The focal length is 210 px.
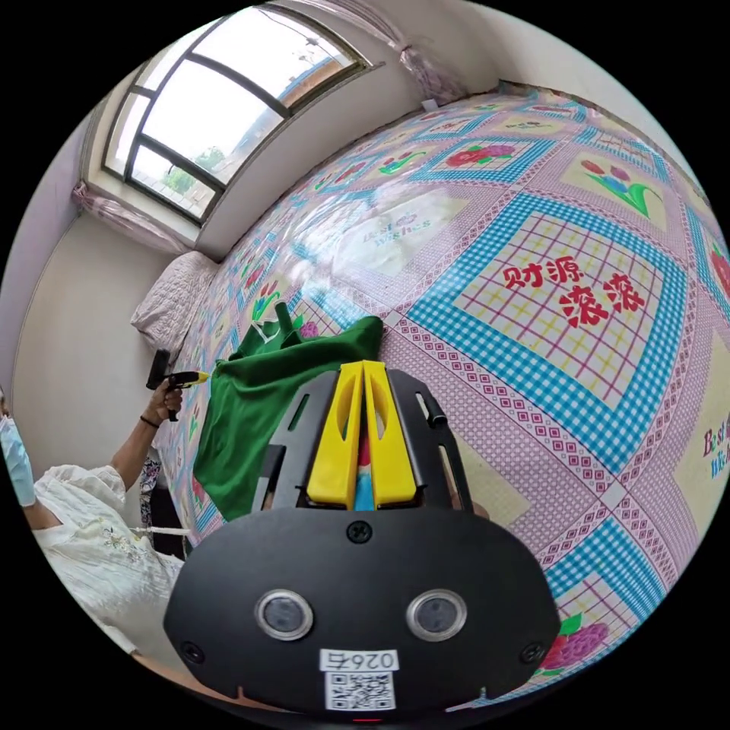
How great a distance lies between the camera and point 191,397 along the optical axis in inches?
36.41

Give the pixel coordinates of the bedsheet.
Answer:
(547, 251)

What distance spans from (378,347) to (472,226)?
9.65 inches

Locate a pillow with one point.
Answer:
(170, 300)

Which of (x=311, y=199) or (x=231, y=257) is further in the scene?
(x=231, y=257)

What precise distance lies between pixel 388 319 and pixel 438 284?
0.285 ft

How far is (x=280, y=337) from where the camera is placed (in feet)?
1.478

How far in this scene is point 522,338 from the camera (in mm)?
189

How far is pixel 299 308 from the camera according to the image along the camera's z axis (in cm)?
48.3

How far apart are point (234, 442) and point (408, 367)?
453mm

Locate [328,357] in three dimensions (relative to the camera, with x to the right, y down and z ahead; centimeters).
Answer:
(-5.7, -2.0, 32.5)

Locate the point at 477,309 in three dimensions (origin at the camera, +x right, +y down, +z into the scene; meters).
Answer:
(0.133, -0.072, 0.228)

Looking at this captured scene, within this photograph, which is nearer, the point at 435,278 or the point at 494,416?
the point at 494,416

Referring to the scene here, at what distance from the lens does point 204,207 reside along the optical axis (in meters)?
1.688

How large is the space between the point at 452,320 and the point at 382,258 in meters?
0.203

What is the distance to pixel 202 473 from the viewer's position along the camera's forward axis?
18.73 inches

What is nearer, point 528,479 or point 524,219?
point 528,479

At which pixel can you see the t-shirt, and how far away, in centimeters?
(252, 411), 42.9 centimeters

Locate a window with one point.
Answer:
[213,99]

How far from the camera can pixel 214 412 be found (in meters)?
0.556

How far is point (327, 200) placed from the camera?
0.698m
